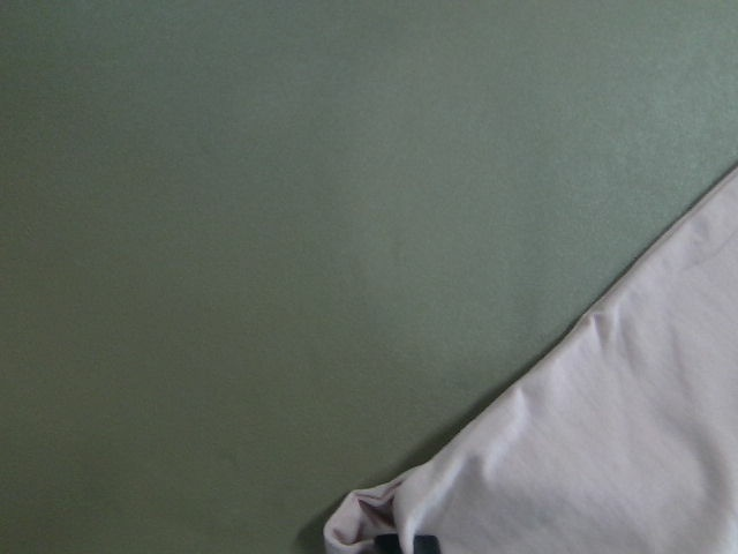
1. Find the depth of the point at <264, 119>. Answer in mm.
172 millimetres
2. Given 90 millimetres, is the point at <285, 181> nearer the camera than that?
Nope
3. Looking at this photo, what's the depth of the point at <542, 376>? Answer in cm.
15.9 centimetres
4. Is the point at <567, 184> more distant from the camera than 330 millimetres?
Nope
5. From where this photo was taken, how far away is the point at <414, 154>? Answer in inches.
6.8 inches
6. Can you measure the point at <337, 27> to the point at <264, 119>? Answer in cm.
3.9 centimetres
